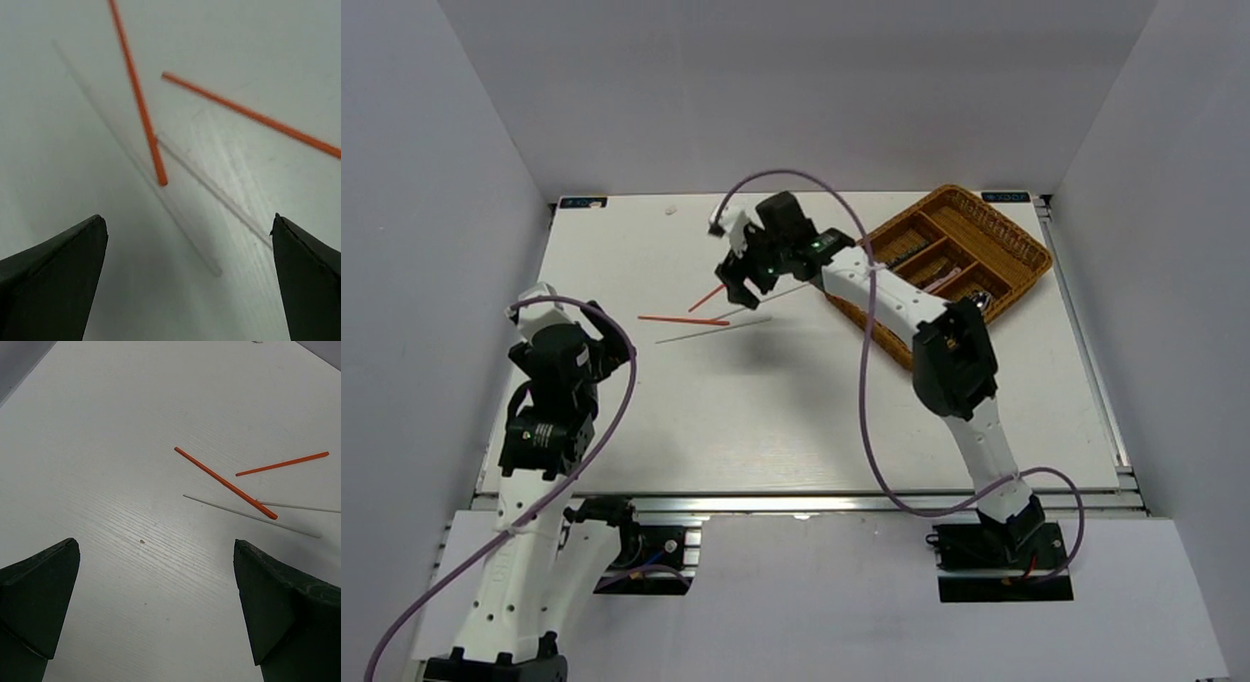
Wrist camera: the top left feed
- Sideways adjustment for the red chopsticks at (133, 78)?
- 0.05 m left
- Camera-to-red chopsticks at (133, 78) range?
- 0.28 m
